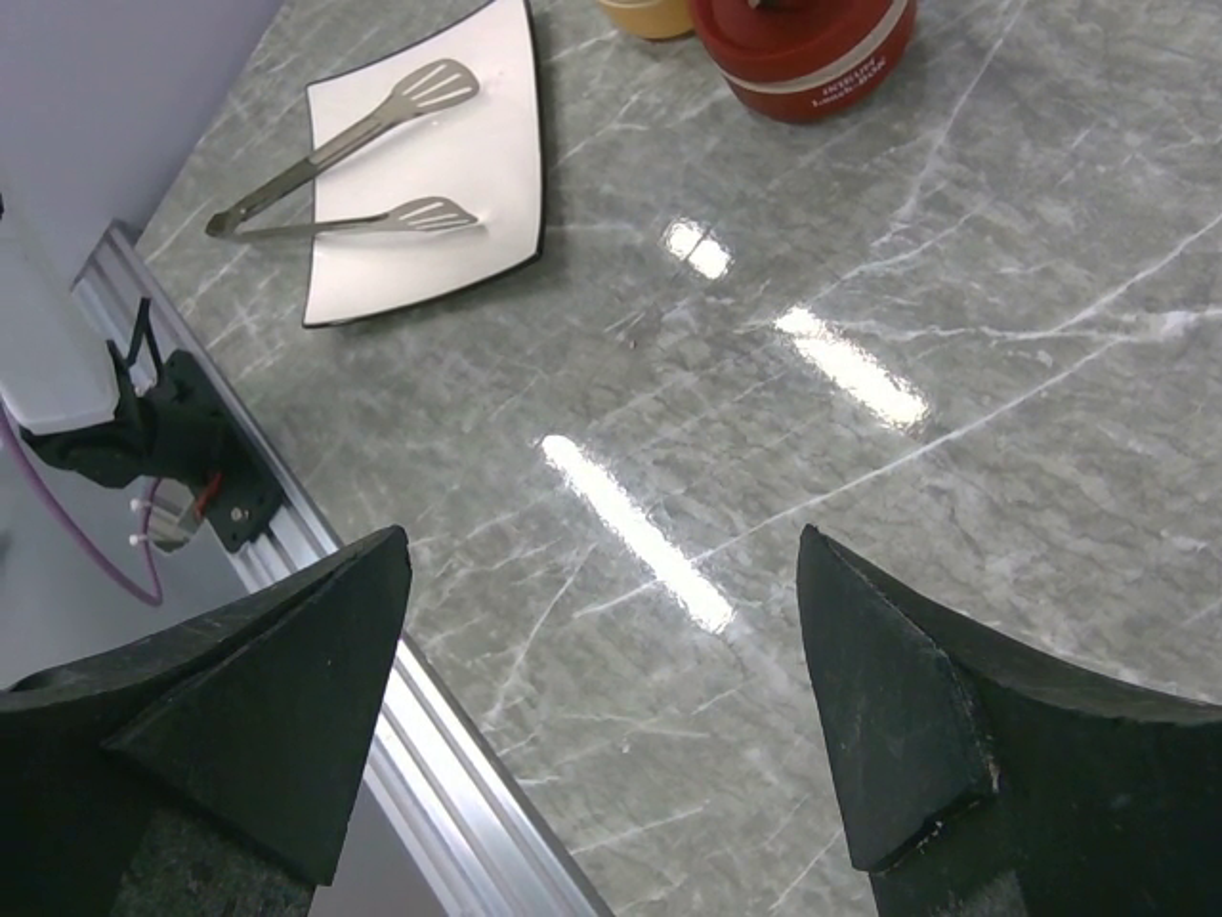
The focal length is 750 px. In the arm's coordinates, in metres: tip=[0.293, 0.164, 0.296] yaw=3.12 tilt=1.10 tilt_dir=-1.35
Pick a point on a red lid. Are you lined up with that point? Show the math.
Red lid: at (787, 42)
Going straight down, the gripper lands at: (851, 570)
Offset right in the picture ≈ -0.005 m
Offset up in the picture ≈ 0.267 m
Picture right, in the arm's axes = (cos(yaw), sin(yaw)) = (cos(3.12), sin(3.12)) = (-1.000, 0.022)
Picture up, in the arm's axes = (-sin(yaw), cos(yaw)) = (-0.022, -1.000)
Move = offset right * picture right + offset up * picture up = -0.005 * (-1.000, 0.022) + 0.267 * (-0.022, -1.000) = (-0.001, -0.267) m
Target = tip + move = (0.293, 0.164) + (-0.001, -0.267) = (0.292, -0.103) m
Distance to move = sqrt((-0.001)^2 + (-0.267)^2) = 0.267 m
Lined up (within 0.02 m)? 0.267 >= 0.02, so no
